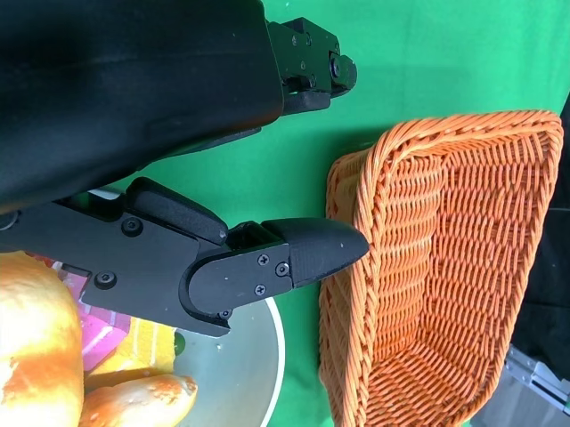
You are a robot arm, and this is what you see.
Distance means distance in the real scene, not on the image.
What's the straight distance from pixel [69, 182] over to pixel [330, 406]? Answer: 11.5 inches
What's the camera depth reading for pixel [330, 406]? Answer: 11.5 inches
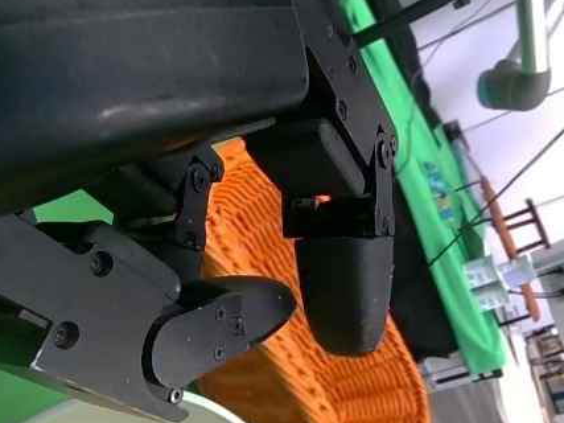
What's the straight distance from pixel [474, 369] over to pixel [387, 64]? Answer: 23.3 inches
What's the camera depth reading for pixel [120, 274]? Answer: 3.5 inches
